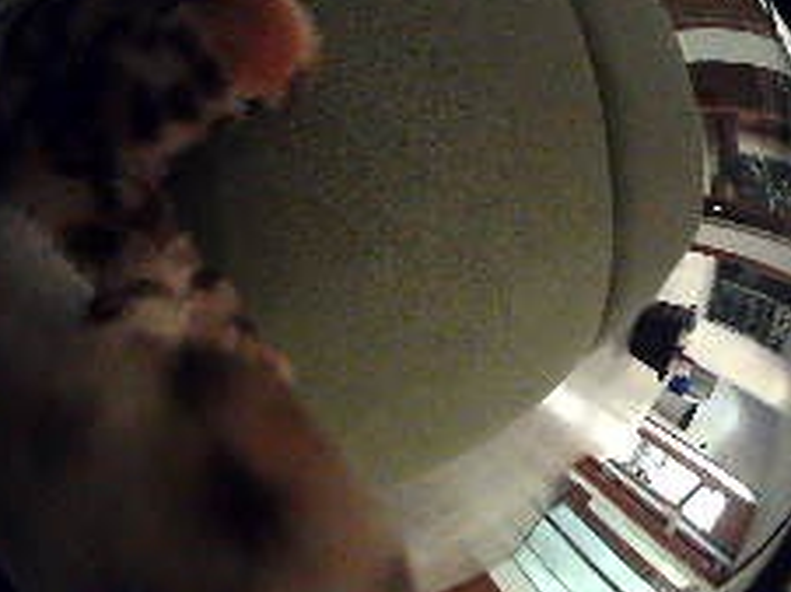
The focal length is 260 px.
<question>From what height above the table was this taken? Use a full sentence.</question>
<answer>The camera is 8.0 cm above the table.</answer>
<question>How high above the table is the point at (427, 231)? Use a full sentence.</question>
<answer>Relative to the table, the height of the point at (427, 231) is 0.0 cm.</answer>
